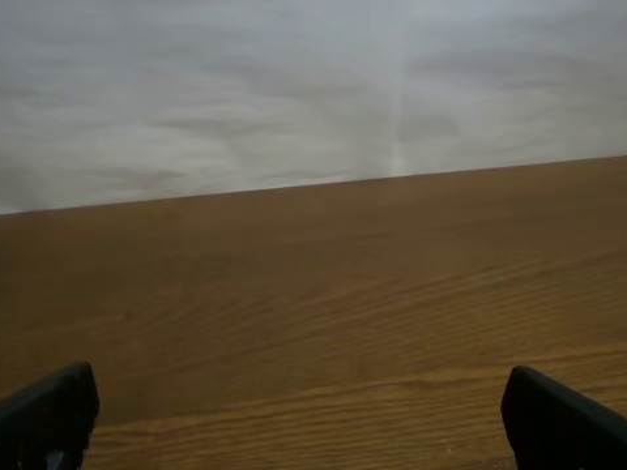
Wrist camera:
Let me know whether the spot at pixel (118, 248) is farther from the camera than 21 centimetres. yes
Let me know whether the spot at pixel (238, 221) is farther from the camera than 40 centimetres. yes
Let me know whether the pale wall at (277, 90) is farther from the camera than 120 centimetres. no
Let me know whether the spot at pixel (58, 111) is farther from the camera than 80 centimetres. no
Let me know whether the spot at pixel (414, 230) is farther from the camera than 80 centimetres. no
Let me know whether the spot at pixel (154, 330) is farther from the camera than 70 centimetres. no
